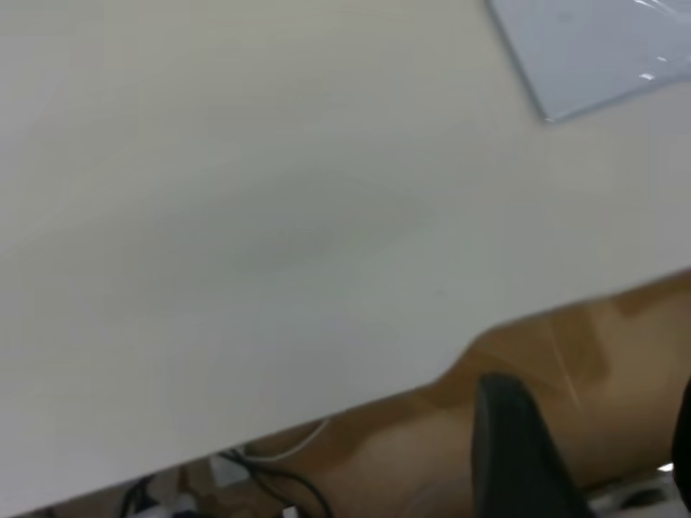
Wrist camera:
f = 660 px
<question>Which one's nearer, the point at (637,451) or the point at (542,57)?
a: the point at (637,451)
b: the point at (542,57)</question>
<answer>b</answer>
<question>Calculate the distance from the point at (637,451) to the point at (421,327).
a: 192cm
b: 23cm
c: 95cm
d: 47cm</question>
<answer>c</answer>
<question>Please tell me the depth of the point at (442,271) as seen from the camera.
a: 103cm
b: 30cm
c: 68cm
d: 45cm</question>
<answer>d</answer>
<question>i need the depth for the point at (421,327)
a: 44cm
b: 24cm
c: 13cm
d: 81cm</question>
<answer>a</answer>
